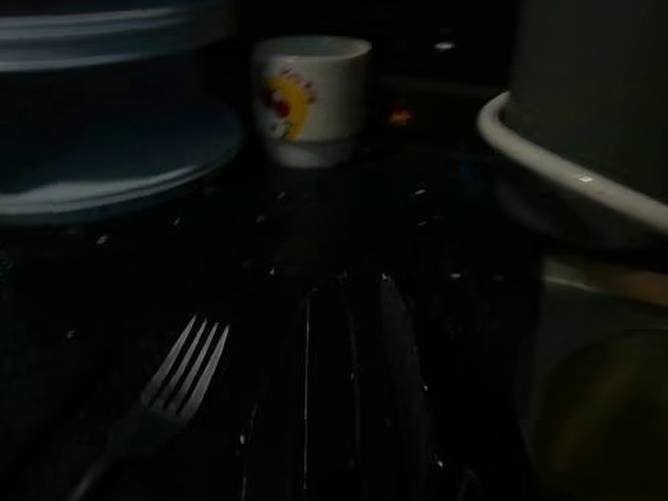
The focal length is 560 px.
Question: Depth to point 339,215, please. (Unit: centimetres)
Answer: Along the camera's viewing axis, point 339,215 is 35.1 cm out.

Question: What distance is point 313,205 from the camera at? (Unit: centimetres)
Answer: From the viewpoint of this photo, point 313,205 is 36.3 cm away.

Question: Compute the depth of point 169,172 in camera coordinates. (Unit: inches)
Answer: In this image, the depth of point 169,172 is roughly 14.2 in.

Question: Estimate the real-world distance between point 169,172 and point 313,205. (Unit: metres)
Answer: A string stretched from point 169,172 to point 313,205 would measure 0.098 m.

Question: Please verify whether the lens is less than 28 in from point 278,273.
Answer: yes

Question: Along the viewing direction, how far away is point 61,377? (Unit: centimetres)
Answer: Point 61,377 sits 22.1 cm from the camera.

